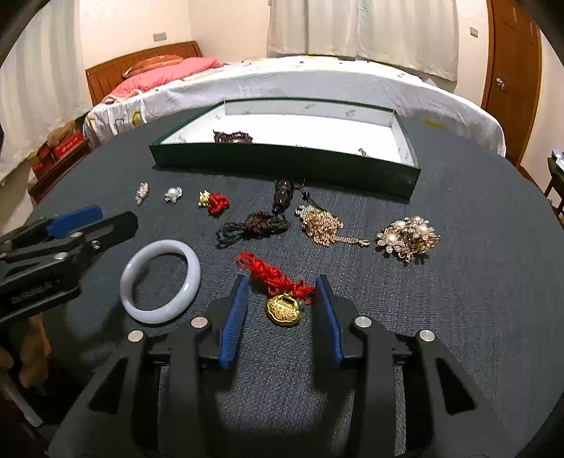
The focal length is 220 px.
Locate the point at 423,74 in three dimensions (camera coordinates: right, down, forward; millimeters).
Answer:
(1194, -1290, 1189)

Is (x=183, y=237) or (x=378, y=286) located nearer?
(x=378, y=286)

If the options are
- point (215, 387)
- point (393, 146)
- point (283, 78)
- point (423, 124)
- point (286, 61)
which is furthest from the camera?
point (286, 61)

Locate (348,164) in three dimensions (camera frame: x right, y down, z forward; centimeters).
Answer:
(5.9, -5.6, 18.1)

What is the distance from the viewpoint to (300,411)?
3.13 inches

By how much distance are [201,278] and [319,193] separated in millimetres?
124

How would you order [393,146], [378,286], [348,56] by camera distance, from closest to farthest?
[378,286]
[393,146]
[348,56]

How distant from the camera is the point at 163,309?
0.113 meters

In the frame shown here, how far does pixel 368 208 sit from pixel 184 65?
1.661m

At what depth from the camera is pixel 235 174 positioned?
0.229m

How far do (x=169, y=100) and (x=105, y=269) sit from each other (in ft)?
2.545

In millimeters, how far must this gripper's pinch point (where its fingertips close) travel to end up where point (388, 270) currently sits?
73

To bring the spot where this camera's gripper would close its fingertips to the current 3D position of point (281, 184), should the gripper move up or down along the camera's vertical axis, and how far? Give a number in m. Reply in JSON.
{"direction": "up", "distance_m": 0.074}

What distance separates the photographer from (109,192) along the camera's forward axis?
0.791 feet

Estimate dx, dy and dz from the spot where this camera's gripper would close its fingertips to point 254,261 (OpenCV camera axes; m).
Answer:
(-0.018, -0.016, 0.002)

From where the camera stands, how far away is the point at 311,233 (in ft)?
0.527

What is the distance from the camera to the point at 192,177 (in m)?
0.234

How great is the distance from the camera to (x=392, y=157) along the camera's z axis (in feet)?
0.776

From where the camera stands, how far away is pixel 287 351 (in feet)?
0.342

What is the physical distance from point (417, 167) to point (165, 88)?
905 mm

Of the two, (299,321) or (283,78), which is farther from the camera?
(283,78)

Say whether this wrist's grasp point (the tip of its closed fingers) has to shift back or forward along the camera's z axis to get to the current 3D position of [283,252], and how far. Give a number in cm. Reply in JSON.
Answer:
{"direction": "forward", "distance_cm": 2.3}

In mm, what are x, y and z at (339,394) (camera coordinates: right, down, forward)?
(30, 86, 84)

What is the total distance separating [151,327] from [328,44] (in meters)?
2.011

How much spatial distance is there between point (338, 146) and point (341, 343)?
0.246 m

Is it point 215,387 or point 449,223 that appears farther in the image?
point 449,223

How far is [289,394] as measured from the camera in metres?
0.087
